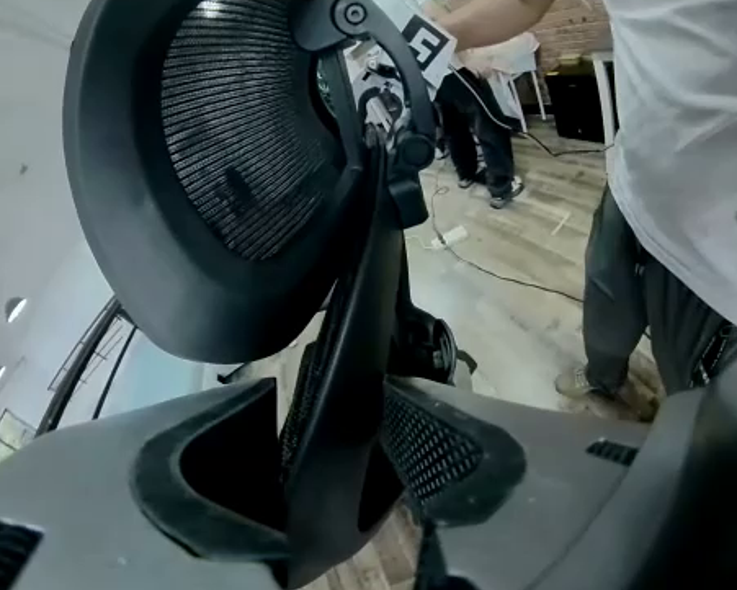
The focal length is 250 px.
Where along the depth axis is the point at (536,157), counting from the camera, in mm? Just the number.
1653

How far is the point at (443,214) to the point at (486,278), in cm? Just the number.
75.1

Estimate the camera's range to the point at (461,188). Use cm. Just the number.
198.6

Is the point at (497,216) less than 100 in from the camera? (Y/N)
Y

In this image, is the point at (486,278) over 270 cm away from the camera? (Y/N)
N

